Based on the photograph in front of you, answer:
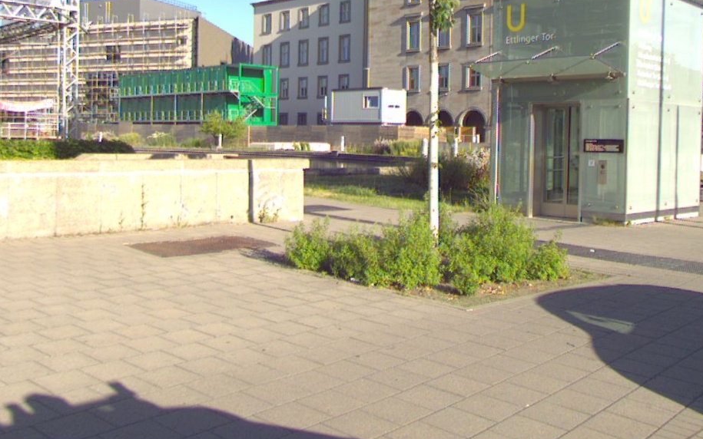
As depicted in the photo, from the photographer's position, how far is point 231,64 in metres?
75.1

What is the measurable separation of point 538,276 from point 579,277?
47cm

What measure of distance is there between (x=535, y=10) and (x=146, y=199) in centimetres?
850

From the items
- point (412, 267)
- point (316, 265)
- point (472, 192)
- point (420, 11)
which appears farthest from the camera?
point (420, 11)

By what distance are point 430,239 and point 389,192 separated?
34.0ft

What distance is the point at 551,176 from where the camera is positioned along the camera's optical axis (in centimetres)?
1550

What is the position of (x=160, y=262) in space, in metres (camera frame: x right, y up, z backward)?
(-1.96, -0.42, -7.78)

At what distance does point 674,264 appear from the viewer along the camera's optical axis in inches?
362

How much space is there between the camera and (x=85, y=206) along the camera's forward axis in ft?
31.2

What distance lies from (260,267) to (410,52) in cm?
6851

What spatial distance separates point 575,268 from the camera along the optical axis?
8833 mm

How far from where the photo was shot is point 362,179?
823 inches

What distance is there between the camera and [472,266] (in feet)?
25.0

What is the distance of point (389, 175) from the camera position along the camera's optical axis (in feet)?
71.8

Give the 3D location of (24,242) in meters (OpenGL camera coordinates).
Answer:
(-3.77, -0.25, -8.61)

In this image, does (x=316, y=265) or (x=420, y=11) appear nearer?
(x=316, y=265)

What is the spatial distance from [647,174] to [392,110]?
163 feet

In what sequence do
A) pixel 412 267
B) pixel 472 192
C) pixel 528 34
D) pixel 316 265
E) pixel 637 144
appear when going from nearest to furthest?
pixel 412 267
pixel 316 265
pixel 637 144
pixel 528 34
pixel 472 192

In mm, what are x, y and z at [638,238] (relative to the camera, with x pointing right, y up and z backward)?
(4126, -240, -11433)

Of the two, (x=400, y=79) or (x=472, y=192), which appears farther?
(x=400, y=79)

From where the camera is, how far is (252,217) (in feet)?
37.6

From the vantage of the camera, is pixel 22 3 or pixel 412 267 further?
pixel 22 3

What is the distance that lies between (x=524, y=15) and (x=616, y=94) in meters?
2.39
